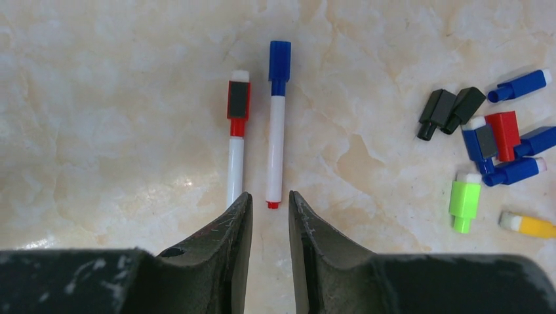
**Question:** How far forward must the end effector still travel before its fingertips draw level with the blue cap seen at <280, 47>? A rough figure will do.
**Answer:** Along where the gripper points, the separation between its tips and the blue cap seen at <280, 47> is 8 centimetres.

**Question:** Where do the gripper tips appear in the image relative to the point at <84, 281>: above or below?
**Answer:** In the image, the gripper tips are above the point at <84, 281>.

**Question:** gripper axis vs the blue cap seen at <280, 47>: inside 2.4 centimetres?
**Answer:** no

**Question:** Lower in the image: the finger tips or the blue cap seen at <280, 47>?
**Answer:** In the image, the finger tips appear lower than the blue cap seen at <280, 47>.

